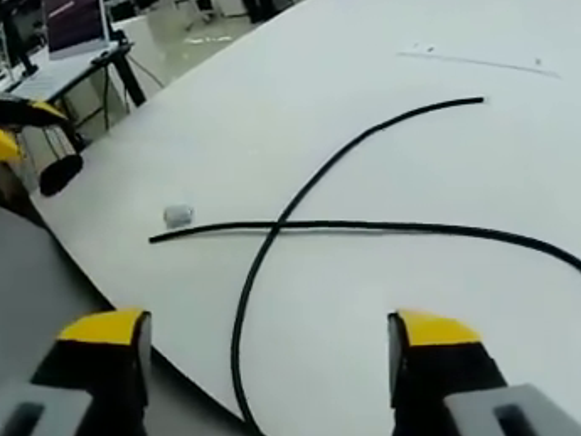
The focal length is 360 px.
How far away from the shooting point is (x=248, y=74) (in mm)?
645

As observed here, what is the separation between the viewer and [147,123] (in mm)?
610

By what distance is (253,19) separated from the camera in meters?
3.38

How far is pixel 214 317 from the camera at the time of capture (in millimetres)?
299

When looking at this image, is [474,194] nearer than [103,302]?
Yes

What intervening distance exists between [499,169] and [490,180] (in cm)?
2.1

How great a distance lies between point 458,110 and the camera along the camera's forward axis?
1.338 ft

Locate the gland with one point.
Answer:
(177, 216)

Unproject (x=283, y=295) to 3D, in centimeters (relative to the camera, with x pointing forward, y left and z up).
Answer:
(30.0, 0.5, -6.7)

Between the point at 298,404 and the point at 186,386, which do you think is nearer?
the point at 298,404

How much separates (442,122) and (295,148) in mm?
189

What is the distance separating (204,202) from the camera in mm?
411

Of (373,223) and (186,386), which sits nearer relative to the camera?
(186,386)

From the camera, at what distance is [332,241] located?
32.7 cm

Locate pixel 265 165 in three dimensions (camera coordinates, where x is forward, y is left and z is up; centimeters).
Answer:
(43.2, 3.1, 6.4)

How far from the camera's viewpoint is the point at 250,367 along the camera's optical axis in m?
0.26

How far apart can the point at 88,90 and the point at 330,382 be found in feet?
7.88

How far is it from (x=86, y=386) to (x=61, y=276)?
38.0 centimetres

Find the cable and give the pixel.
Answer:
[411, 229]
